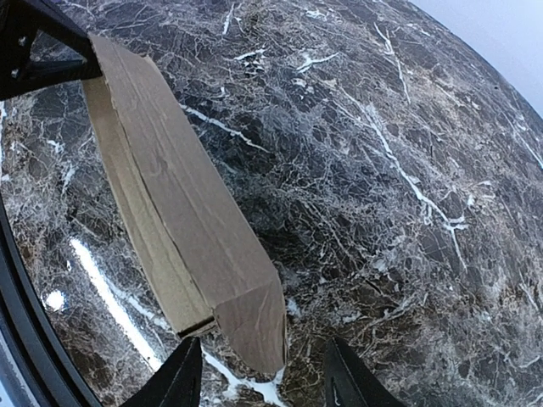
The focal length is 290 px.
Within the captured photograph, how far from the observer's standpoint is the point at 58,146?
0.24 meters

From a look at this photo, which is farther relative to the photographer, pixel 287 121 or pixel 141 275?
pixel 287 121

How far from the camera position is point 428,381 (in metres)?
0.19

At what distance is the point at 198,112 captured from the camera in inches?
10.55

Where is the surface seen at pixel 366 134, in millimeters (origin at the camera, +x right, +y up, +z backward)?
(103, 70, -273)

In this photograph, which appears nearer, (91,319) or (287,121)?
(91,319)

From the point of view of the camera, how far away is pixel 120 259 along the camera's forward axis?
210 mm

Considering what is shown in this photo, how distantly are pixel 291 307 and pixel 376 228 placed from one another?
0.322 feet

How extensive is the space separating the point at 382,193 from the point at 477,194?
0.13 metres

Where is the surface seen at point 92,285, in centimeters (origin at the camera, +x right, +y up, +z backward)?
(-13.6, -6.5, -19.9)

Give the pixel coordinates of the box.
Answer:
(191, 216)

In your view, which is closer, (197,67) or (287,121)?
(287,121)

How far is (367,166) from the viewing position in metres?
0.26

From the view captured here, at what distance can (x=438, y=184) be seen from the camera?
258 mm

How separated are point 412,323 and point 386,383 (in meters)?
0.05

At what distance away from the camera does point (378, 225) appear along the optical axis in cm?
23.7

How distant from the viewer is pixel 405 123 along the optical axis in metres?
0.28

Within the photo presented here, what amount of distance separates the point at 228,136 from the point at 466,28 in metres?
0.51
